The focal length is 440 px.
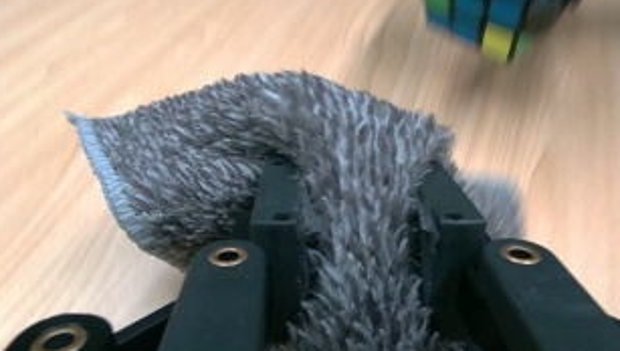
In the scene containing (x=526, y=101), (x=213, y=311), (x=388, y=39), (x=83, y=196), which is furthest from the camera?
(x=388, y=39)

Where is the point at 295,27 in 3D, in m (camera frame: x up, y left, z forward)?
(0.107, 0.010, 0.322)

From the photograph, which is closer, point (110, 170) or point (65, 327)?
point (65, 327)

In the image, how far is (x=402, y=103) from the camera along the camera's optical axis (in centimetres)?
26.0

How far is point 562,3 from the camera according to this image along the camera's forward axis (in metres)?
0.198

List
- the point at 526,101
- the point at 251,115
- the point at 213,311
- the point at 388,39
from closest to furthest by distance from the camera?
the point at 213,311
the point at 251,115
the point at 526,101
the point at 388,39

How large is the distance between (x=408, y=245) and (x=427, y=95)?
198 millimetres

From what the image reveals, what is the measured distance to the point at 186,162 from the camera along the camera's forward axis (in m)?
0.112

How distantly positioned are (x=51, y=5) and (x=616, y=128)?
396mm

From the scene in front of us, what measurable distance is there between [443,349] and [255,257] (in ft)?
0.135

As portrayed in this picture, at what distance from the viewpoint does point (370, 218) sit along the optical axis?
0.085 meters

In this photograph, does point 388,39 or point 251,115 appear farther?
point 388,39

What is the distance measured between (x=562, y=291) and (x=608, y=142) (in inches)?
8.72

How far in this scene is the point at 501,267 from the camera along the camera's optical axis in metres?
0.070

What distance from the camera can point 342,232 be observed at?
84 mm

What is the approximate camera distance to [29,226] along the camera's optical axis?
7.69 inches

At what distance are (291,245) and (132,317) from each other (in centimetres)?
11.7

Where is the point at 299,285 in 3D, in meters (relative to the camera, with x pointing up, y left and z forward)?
(-0.021, 0.002, 0.081)

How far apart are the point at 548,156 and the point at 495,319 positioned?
196 mm

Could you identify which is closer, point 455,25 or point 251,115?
point 251,115

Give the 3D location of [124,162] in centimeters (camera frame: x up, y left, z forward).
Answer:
(0.3, 5.0, 12.0)

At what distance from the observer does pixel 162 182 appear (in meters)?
0.111

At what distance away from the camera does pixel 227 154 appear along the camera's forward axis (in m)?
0.110
